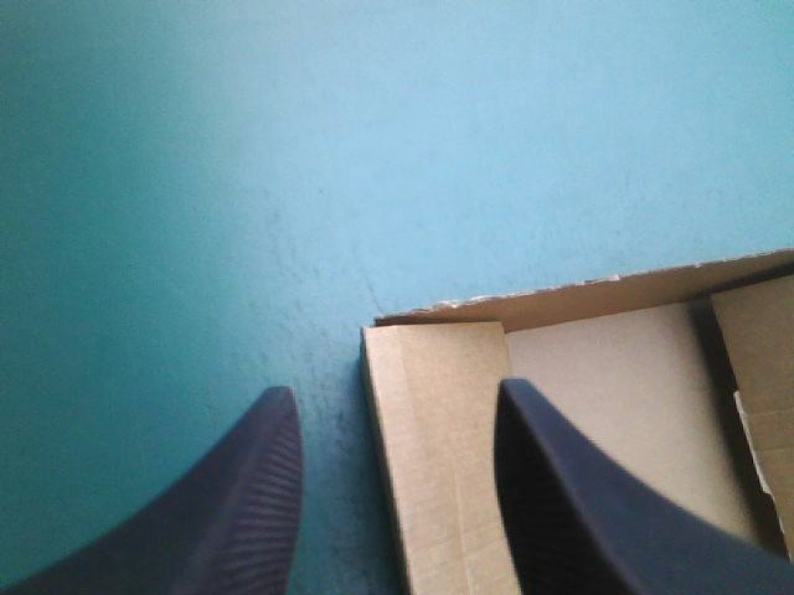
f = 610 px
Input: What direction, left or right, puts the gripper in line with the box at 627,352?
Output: right
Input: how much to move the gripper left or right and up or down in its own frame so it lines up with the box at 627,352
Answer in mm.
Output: 150 to the right; 119 down
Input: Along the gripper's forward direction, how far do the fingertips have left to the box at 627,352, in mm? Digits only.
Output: 246
